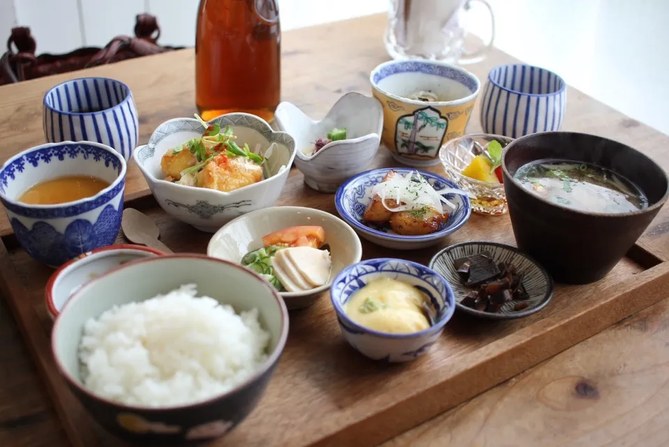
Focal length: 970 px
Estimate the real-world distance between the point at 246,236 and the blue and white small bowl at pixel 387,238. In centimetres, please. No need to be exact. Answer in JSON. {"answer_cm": 10}
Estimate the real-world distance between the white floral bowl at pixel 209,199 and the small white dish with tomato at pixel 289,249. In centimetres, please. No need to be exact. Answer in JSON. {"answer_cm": 7}
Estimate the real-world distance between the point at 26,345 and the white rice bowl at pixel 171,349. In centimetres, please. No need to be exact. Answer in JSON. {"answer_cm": 12}
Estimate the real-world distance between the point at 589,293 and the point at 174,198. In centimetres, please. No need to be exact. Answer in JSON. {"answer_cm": 28}
